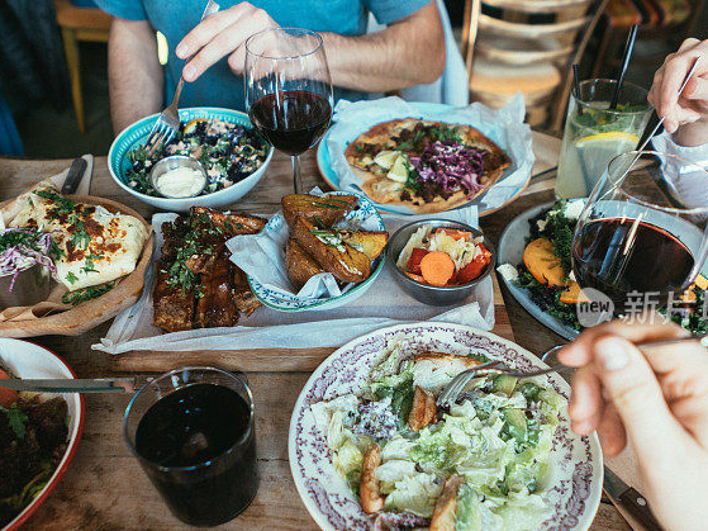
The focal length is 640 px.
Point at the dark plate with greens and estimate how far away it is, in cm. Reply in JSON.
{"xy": [564, 314], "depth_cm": 56.6}
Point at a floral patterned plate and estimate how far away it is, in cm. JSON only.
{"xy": [348, 512], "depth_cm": 44.4}
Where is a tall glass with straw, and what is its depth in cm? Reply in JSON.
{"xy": [599, 126], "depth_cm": 67.8}
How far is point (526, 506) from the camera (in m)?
0.445
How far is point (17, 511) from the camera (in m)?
0.452
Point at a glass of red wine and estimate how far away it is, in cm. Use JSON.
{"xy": [646, 231], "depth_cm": 45.7}
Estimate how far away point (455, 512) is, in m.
0.434
